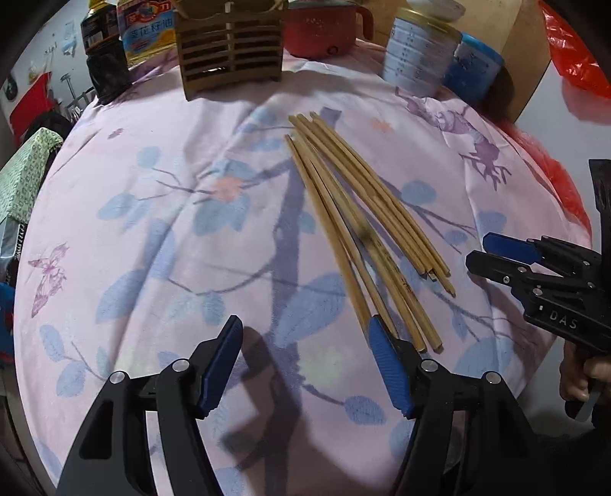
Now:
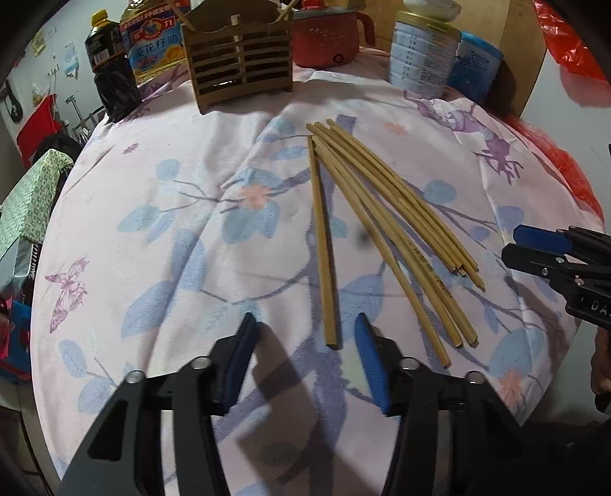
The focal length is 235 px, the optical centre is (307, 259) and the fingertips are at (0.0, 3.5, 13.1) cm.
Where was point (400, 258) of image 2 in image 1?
[367, 257]
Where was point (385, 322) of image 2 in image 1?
[345, 322]
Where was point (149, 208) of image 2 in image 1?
[127, 196]
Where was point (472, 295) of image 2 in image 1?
[441, 300]
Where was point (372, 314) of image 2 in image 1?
[333, 313]
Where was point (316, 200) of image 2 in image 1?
[288, 195]
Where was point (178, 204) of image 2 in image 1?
[154, 193]
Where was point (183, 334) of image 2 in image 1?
[151, 321]
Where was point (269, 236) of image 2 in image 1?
[238, 229]
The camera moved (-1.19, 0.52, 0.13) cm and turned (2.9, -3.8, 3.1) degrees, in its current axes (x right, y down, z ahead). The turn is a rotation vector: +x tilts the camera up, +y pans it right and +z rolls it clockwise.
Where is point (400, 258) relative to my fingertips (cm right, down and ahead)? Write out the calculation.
In image 1: (367, 257)
Lens distortion: too large to triangulate
Estimated depth ≈ 15.1 cm
Right of the camera ≈ 6.3 cm
Down from the camera ≈ -0.1 cm
Offset = (right, down, depth) - fingertips = (6.3, -0.1, 15.1) - (0.0, 3.5, 13.1) = (6.3, -3.6, 2.0) cm
Would closing now pinch that exact spot? no
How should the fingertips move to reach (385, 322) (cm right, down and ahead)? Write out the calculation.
In image 1: (345, 322)
Lens distortion: too large to triangulate
Estimated depth ≈ 12.9 cm
Right of the camera ≈ 4.6 cm
Down from the camera ≈ 3.7 cm
Offset = (right, down, depth) - fingertips = (4.6, 3.7, 12.9) - (0.0, 3.5, 13.1) = (4.6, 0.2, -0.2) cm
Would closing now pinch that exact spot? maybe
